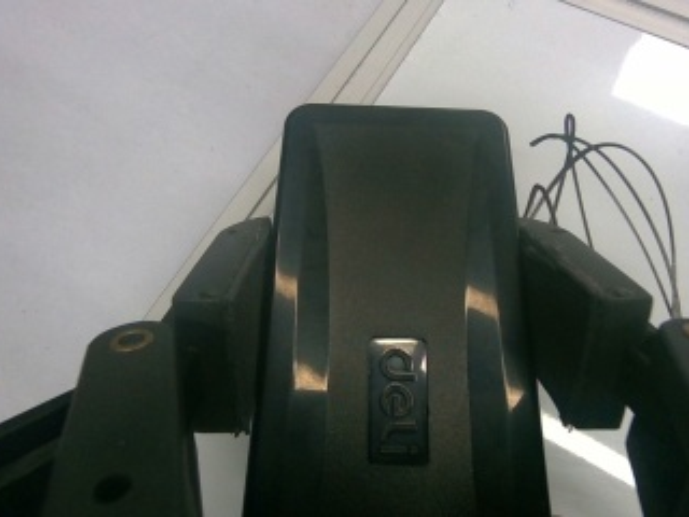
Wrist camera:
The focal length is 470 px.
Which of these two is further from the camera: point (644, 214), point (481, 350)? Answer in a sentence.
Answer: Depth comparison of point (644, 214) and point (481, 350): the farther is point (644, 214).
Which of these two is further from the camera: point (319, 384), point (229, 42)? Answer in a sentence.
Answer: Depth comparison of point (319, 384) and point (229, 42): the farther is point (229, 42).
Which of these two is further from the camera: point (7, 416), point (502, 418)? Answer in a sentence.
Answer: Depth comparison of point (7, 416) and point (502, 418): the farther is point (7, 416).
